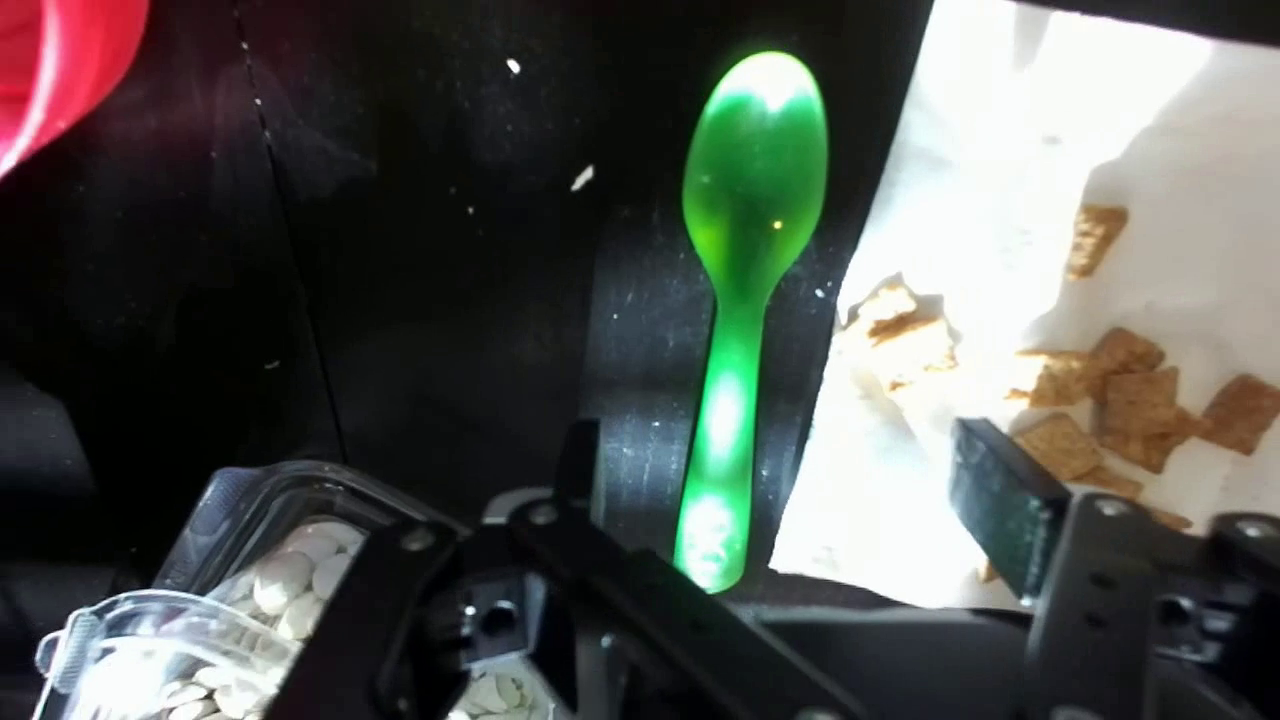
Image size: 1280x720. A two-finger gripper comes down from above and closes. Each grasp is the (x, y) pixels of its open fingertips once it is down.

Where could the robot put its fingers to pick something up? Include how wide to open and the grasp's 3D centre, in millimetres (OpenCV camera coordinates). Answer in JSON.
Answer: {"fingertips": [[668, 325], [800, 332]], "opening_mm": 35, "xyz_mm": [23, -10, 193]}

